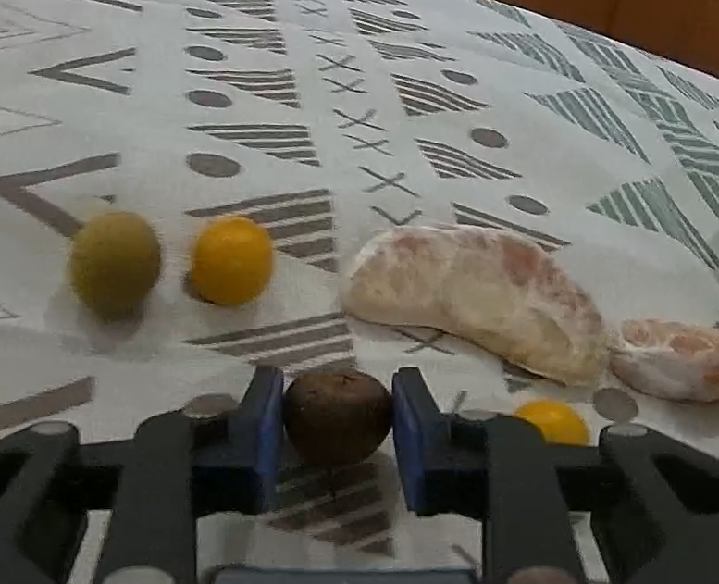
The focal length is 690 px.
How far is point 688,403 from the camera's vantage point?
8.50 inches

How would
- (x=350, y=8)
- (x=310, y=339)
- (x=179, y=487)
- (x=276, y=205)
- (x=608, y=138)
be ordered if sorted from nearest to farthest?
(x=179, y=487), (x=310, y=339), (x=276, y=205), (x=608, y=138), (x=350, y=8)

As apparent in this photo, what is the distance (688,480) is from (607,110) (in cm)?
32.9

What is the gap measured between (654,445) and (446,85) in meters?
0.255

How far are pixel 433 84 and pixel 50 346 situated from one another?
22.0 centimetres

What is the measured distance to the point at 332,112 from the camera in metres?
0.278

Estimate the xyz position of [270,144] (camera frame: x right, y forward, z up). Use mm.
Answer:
(-32, 245, 53)

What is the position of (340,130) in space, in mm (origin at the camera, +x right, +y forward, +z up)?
(-8, 266, 63)

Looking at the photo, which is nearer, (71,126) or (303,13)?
(71,126)

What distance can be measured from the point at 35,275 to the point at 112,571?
130 millimetres

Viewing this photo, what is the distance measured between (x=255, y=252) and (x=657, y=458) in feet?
0.412

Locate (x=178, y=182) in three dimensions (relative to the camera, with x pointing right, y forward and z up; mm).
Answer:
(-57, 211, 34)

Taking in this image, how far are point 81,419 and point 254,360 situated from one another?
49 mm

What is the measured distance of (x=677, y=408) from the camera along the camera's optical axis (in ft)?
0.700

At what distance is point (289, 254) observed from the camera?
8.29 inches

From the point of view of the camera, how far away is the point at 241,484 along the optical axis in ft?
0.326

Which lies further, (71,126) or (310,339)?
(71,126)

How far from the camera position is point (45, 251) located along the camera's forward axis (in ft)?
0.587

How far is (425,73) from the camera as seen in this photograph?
31.9 cm

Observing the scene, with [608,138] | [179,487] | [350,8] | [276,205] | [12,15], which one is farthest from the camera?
[350,8]

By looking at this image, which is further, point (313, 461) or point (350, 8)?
point (350, 8)

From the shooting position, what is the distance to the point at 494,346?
206mm

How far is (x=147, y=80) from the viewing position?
0.837ft
